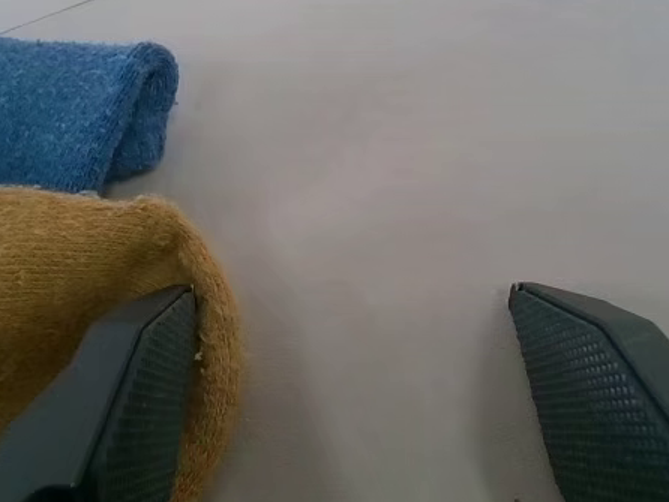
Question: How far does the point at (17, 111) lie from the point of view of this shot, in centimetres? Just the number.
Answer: 11.4

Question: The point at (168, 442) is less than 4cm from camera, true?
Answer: No.

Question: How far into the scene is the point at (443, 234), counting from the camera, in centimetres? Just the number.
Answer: 11.1

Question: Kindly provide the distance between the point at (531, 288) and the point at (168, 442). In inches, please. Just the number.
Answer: 2.4

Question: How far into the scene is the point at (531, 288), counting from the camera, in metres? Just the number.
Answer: 0.098

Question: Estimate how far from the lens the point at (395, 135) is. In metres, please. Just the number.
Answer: 0.126

